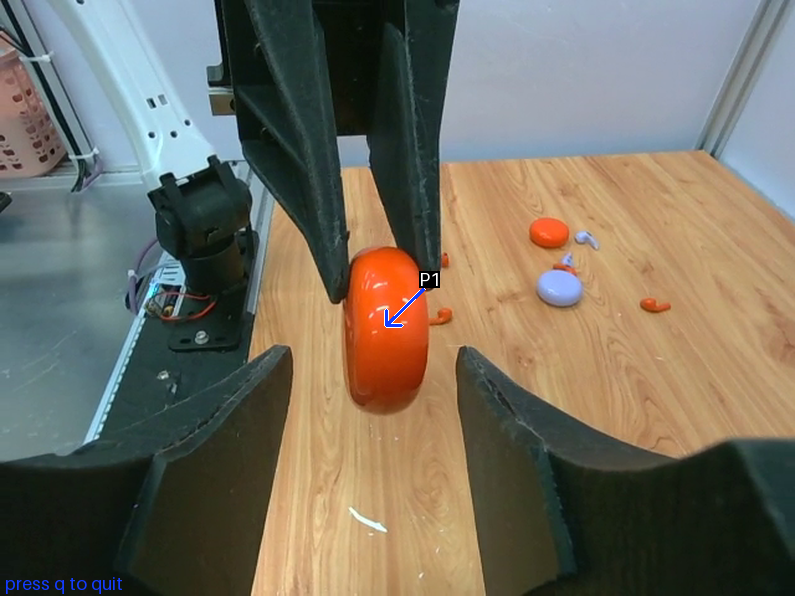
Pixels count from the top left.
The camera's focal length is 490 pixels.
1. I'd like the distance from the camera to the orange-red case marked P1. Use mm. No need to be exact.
119 millimeters
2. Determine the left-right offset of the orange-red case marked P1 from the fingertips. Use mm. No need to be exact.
5 millimeters right
